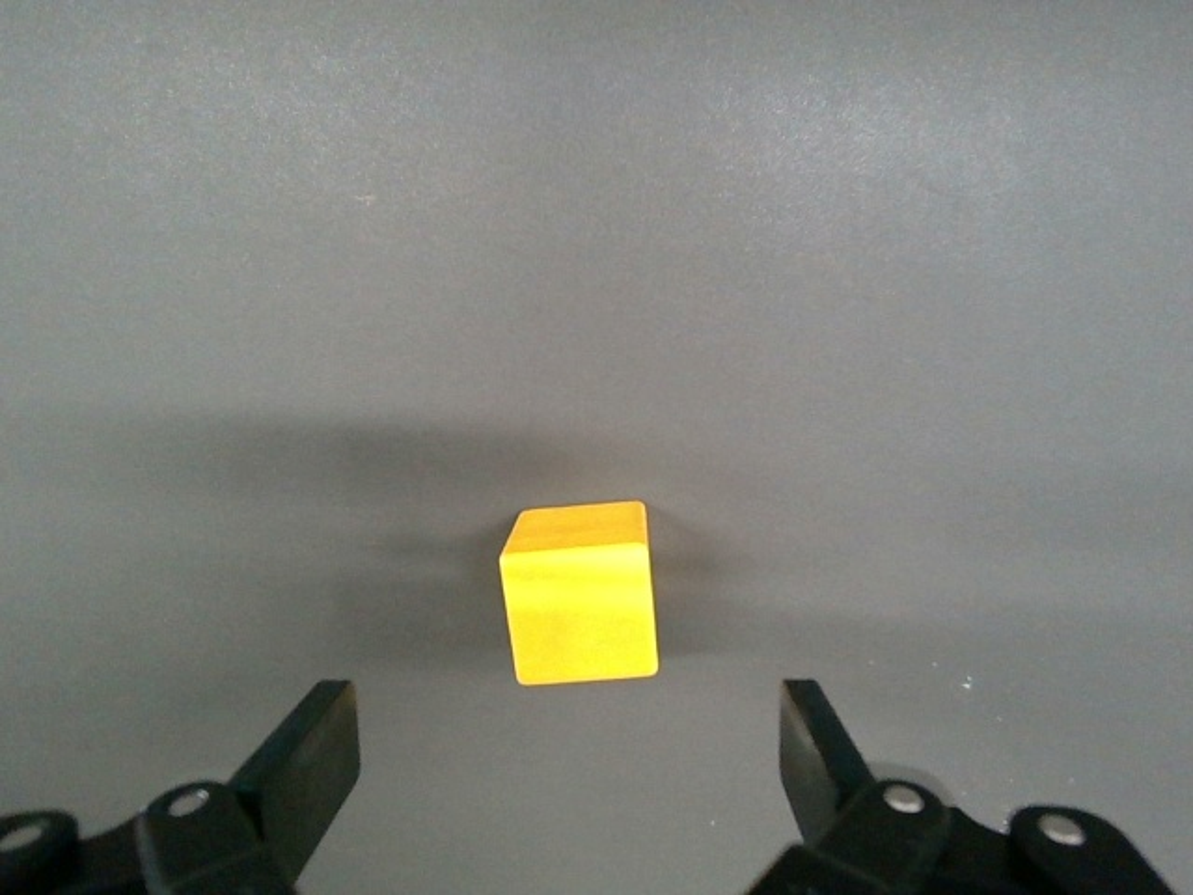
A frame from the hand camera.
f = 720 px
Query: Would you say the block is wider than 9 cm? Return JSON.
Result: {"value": false}
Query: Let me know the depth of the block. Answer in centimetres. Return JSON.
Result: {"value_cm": 24.1}
